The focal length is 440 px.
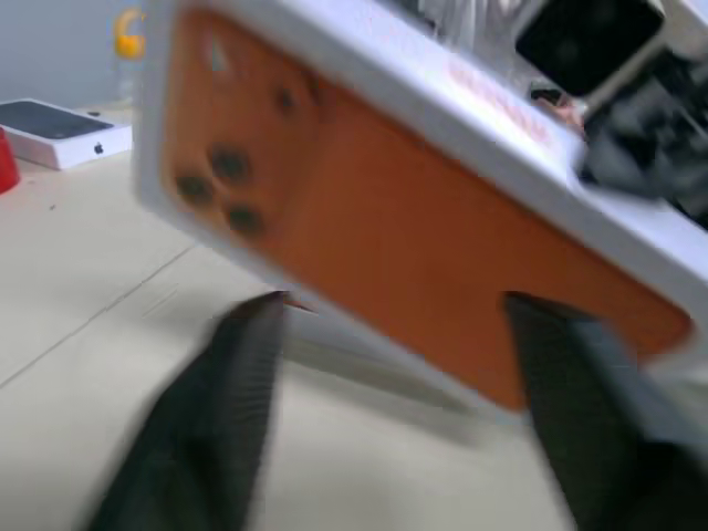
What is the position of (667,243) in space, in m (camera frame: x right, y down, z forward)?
(0.079, -0.006, 0.109)

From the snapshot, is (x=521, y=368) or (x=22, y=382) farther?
(x=22, y=382)

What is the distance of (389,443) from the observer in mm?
211

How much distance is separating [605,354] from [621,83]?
0.139 m

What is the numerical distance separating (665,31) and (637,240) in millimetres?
99

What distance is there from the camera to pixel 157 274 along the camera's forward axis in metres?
0.314

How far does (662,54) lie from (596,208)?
0.284ft

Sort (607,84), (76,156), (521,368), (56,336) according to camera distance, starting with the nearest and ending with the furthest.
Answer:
(521,368) → (607,84) → (56,336) → (76,156)

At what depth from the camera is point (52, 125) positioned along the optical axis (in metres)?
0.497

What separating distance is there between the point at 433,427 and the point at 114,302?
215mm

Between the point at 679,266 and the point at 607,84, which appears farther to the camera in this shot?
the point at 607,84

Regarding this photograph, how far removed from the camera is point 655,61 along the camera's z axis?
5.76 inches

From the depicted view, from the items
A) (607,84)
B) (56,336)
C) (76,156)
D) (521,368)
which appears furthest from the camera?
(76,156)

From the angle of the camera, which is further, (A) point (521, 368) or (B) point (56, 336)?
(B) point (56, 336)

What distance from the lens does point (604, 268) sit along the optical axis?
113mm

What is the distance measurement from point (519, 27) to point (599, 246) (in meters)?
0.113

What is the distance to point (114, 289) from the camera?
29.5 cm

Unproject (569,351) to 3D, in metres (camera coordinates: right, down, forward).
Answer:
(0.036, 0.014, 0.072)

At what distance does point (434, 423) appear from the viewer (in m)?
0.224

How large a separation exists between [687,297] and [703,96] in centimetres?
6.6

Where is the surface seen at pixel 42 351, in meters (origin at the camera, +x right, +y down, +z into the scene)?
(-0.175, 0.047, 0.243)

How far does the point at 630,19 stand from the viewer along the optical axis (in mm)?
156

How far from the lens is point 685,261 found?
107mm
